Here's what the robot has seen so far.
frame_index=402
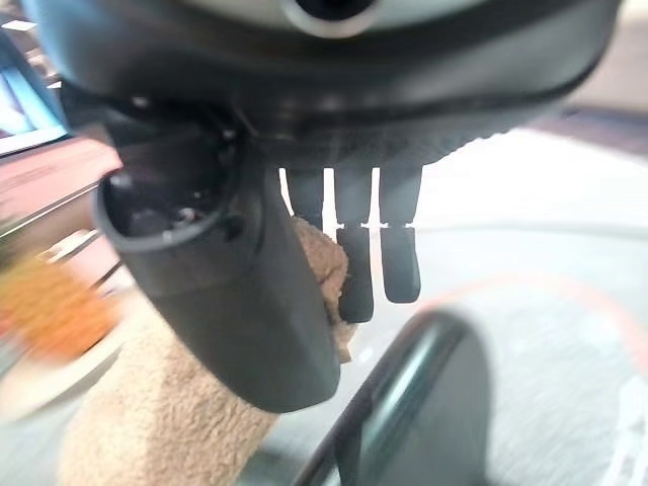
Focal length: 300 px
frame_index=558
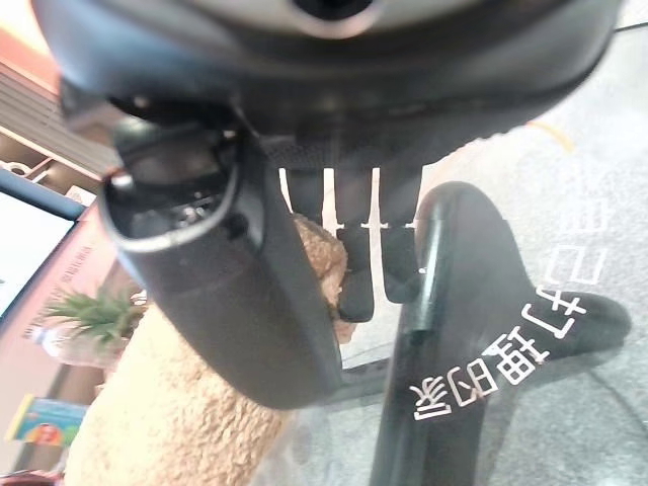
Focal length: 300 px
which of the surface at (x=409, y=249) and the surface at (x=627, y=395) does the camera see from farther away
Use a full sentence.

When the surface at (x=409, y=249) and the surface at (x=627, y=395) are compared by camera distance, the farther is the surface at (x=627, y=395).

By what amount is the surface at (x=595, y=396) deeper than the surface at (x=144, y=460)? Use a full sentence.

The surface at (x=595, y=396) is farther from the camera than the surface at (x=144, y=460) by 29.7cm.

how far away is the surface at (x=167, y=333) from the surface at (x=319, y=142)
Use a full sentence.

In the real scene, the surface at (x=319, y=142) and the surface at (x=167, y=333) are separated by 8.0cm, point to point.

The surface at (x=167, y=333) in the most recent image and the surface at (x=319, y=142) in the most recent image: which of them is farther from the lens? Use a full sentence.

Depth comparison of the surface at (x=167, y=333) in the most recent image and the surface at (x=319, y=142) in the most recent image: the farther is the surface at (x=167, y=333) in the most recent image.

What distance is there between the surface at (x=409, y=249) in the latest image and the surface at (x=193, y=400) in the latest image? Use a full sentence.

Going straight from the surface at (x=409, y=249) in the latest image to the surface at (x=193, y=400) in the latest image covers 9.0cm.

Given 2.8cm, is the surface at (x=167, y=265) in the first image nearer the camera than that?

no

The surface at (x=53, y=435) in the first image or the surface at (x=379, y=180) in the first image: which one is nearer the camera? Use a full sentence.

When the surface at (x=53, y=435) in the first image and the surface at (x=379, y=180) in the first image are compared by distance to the camera, the closer is the surface at (x=379, y=180) in the first image.

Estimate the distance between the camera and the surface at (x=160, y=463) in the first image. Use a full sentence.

Along the camera's viewing axis, the surface at (x=160, y=463) in the first image is 8.9cm out.

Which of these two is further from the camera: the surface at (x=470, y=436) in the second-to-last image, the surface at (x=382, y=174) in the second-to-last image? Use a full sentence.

Of the surface at (x=470, y=436) in the second-to-last image and the surface at (x=382, y=174) in the second-to-last image, the more remote from the camera is the surface at (x=470, y=436) in the second-to-last image.

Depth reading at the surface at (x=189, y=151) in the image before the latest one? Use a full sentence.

The surface at (x=189, y=151) in the image before the latest one sits 5.0cm from the camera.

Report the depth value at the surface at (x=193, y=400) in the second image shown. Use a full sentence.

The scene depth at the surface at (x=193, y=400) in the second image shown is 9.5cm.

